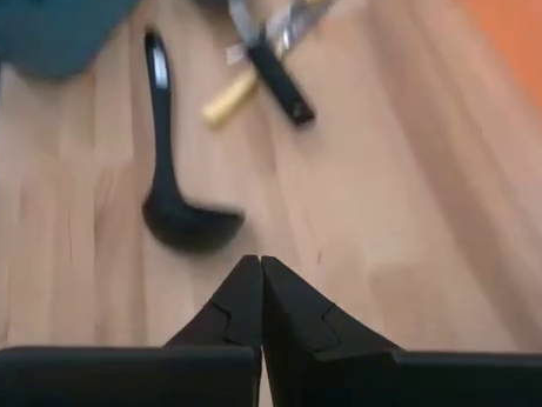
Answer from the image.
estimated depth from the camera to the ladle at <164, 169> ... 356 millimetres
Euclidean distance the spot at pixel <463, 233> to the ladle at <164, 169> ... 256 millimetres
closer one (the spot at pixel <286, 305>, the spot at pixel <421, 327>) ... The spot at pixel <286, 305>
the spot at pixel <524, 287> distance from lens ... 275 millimetres
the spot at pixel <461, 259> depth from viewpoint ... 289 millimetres
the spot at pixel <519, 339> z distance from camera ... 263 millimetres
